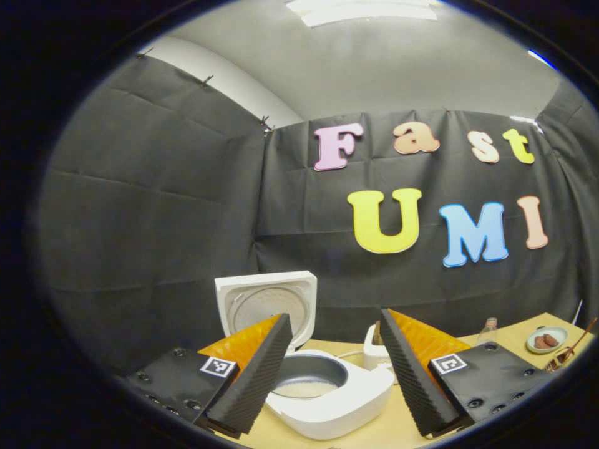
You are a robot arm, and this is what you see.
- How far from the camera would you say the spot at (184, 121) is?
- Approximately 74.7 cm.
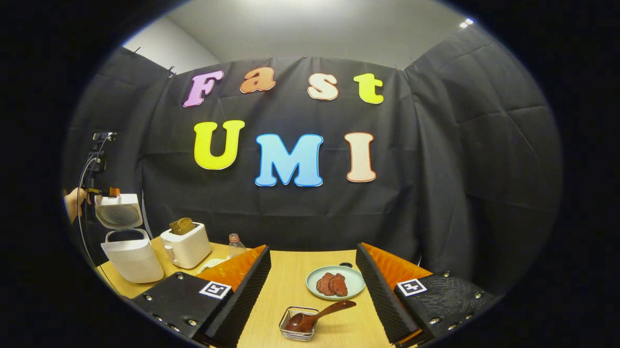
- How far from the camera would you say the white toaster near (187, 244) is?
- Approximately 44.3 cm.
